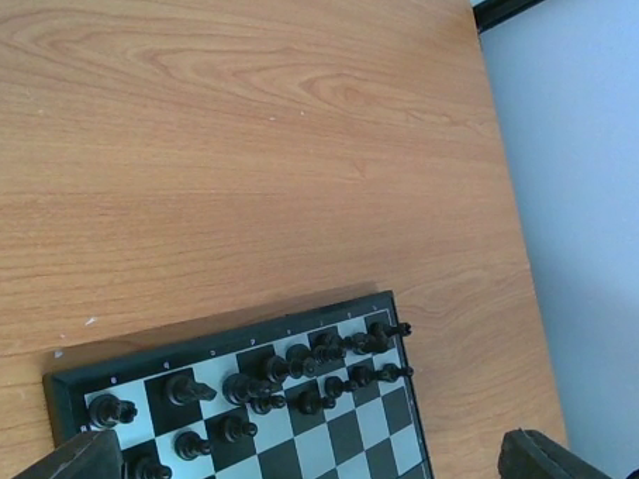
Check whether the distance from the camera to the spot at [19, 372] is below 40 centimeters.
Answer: yep
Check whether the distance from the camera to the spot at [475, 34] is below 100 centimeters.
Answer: yep
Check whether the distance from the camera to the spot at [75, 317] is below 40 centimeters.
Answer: yep
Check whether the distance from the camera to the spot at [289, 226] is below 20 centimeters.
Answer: nope
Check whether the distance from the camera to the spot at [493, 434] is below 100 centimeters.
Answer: yep
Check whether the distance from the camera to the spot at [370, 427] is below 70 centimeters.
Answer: yep
